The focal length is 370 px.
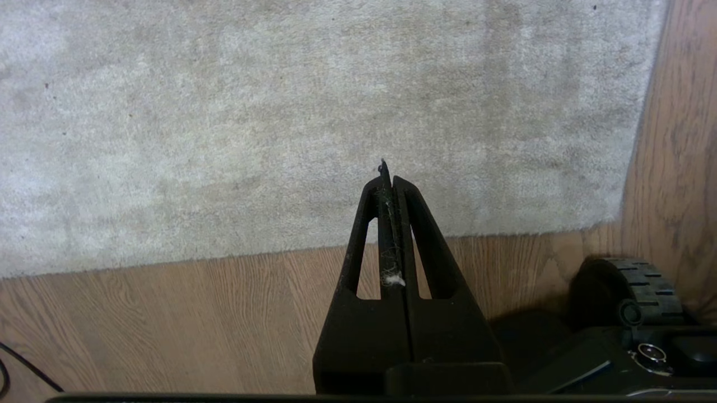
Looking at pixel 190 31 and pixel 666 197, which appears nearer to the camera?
pixel 190 31

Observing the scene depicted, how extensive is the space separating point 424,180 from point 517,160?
12.0cm

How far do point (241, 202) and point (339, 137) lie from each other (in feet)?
0.547

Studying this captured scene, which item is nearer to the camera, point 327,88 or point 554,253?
point 327,88

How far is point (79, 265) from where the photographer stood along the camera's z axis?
1.875 ft

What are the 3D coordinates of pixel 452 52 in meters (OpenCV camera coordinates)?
(0.107, -0.181, 0.421)

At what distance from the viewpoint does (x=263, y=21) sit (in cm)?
41.4

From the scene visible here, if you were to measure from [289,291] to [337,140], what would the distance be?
258 mm

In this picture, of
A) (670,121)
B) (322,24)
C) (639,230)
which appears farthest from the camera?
(639,230)

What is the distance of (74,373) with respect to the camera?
2.209 ft

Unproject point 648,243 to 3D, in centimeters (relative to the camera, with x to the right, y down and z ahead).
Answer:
(42.1, 5.1, 52.6)

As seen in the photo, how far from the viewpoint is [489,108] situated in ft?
1.457

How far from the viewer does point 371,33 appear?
1.361 feet

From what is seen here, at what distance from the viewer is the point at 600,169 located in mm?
460

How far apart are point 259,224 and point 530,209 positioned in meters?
0.373

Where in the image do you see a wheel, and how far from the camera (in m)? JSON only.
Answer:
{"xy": [633, 280], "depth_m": 0.437}

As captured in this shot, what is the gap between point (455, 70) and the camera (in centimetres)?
42.8

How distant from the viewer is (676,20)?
16.26 inches

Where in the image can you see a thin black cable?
(31, 367)
